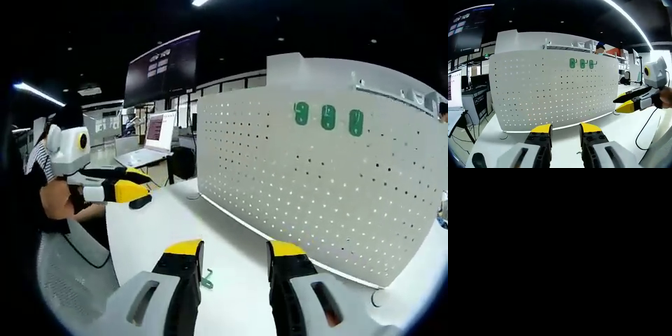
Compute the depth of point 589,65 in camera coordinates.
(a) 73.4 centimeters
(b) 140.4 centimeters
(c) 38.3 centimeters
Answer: (c) 38.3 centimeters
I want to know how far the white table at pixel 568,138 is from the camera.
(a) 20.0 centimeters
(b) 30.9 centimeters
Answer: (b) 30.9 centimeters
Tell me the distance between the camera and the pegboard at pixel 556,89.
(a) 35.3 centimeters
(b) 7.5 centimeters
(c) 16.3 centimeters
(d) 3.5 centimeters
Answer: (a) 35.3 centimeters
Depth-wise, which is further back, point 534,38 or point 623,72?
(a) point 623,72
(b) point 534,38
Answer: (a) point 623,72
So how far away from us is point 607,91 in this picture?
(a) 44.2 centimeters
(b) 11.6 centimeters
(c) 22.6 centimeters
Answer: (a) 44.2 centimeters
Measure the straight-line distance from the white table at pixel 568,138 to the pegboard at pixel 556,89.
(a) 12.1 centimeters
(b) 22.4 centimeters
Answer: (b) 22.4 centimeters
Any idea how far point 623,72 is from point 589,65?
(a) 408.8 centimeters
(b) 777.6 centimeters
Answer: (a) 408.8 centimeters
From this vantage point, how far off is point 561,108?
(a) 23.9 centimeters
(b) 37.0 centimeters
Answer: (b) 37.0 centimeters
